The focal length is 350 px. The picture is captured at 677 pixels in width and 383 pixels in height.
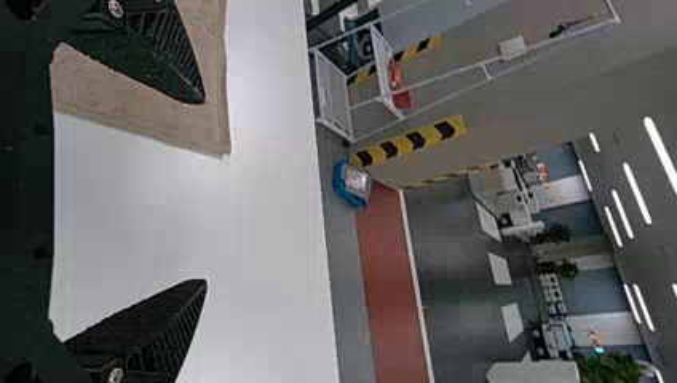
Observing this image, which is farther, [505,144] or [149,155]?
[505,144]

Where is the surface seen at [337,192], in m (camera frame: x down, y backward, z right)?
(0.014, -2.178, -0.037)

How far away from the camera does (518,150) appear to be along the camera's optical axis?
8.036 ft

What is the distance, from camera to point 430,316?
2.982 metres

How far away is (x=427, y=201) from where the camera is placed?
3.795 m

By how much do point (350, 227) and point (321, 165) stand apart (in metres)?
0.441

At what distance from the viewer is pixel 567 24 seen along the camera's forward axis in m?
1.645

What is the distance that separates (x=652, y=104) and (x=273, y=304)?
2574 mm

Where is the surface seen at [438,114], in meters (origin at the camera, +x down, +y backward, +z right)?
(-0.464, -2.113, 0.577)

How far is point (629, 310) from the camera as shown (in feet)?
34.875

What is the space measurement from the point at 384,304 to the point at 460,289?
2017mm

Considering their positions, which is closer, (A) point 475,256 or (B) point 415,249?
(B) point 415,249

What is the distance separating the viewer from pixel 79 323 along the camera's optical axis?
9.22 inches

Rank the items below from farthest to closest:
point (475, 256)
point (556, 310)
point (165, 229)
point (556, 310)
point (475, 256)
point (165, 229)

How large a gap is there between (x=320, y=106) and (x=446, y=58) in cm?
85.5

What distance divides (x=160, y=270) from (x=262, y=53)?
1.105 feet

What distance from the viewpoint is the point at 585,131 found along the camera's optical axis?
228.5cm

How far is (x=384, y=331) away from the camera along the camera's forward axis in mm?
2235

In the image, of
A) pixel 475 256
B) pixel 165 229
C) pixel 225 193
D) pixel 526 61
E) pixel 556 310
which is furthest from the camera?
pixel 556 310

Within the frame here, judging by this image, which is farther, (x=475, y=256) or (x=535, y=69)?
(x=475, y=256)

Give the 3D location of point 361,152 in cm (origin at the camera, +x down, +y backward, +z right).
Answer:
(-25.6, -236.6, 12.2)

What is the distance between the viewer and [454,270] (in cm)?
395.6

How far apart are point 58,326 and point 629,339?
14.299 m
